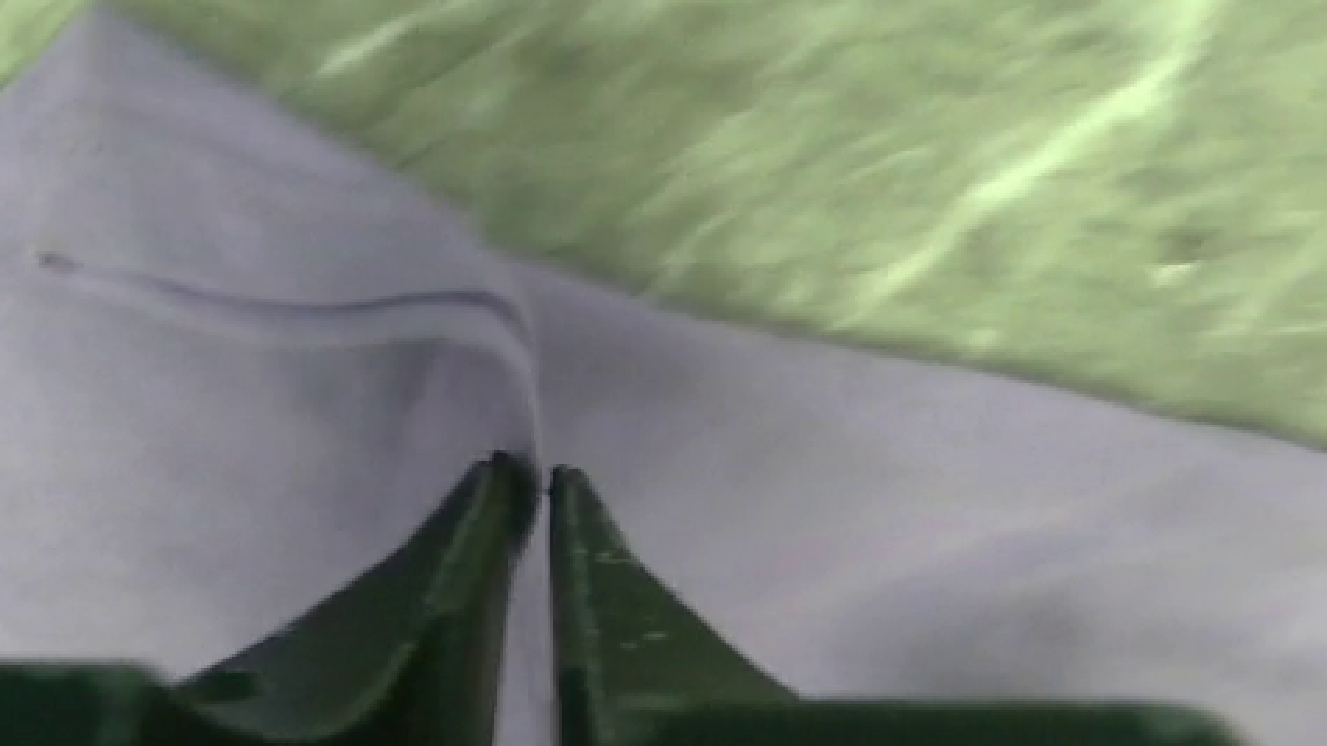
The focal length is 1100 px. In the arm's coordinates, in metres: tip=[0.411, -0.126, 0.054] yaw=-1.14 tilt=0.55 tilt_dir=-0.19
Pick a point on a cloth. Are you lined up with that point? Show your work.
Cloth: pixel (93, 367)
Where the gripper would land: (468, 383)
Error right in the image ≈ -0.054 m
Error up in the image ≈ 0.011 m
Image right, in the arm's axes = (cos(yaw), sin(yaw)) = (cos(-1.14), sin(-1.14)) = (0.418, -0.909)
Image up, in the arm's axes = (-sin(yaw), cos(yaw)) = (0.909, 0.418)
Move = error right × image right + error up × image up = -0.054 × (0.418, -0.909) + 0.011 × (0.909, 0.418) = (-0.013, 0.054) m
New position = tip + move = (0.411, -0.126) + (-0.013, 0.054) = (0.398, -0.072) m
Distance to move = √((-0.013)² + 0.054²) = 0.056 m
Lined up (within 0.02 m)? 0.056 ≥ 0.02, so no
